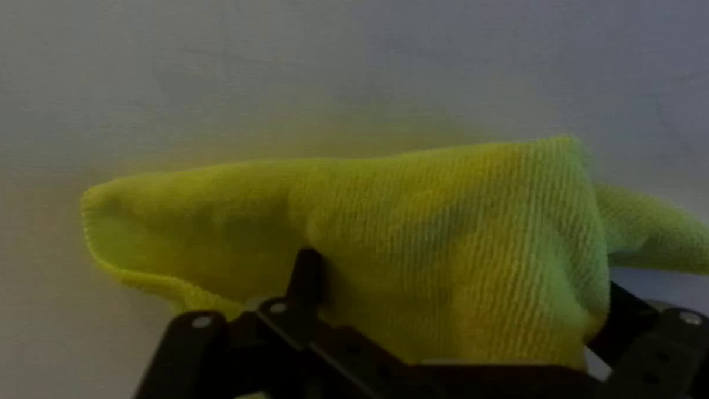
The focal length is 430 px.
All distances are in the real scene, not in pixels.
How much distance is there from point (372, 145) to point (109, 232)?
0.354 ft

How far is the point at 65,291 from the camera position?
21.2 cm

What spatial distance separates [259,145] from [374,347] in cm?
10.1

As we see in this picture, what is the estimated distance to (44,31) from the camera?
170 millimetres

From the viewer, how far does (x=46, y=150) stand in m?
0.19

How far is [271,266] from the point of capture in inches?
6.32

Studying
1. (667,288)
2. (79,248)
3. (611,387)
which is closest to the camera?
(611,387)

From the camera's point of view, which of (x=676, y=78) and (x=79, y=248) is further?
(x=79, y=248)

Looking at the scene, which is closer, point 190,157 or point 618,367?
point 618,367

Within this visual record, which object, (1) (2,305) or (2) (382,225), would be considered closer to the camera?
(2) (382,225)

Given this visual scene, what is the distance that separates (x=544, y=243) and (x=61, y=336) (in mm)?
237

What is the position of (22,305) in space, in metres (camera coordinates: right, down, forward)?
(-0.170, 0.055, 0.220)

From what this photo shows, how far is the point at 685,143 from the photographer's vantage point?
13.8 cm

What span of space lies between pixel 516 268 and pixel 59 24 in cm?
18.8

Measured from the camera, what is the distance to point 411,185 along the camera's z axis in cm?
13.2

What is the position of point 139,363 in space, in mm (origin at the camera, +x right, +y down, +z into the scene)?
(-110, 84, 219)

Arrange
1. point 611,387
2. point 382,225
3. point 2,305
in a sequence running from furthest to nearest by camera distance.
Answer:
point 2,305 > point 382,225 > point 611,387

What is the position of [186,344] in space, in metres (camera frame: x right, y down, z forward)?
(-0.038, 0.033, 0.098)

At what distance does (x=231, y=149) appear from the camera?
0.17m

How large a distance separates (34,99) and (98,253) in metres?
0.07

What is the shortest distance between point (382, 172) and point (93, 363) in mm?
195

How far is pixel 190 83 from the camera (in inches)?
6.48

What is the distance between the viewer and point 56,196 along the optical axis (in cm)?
19.4
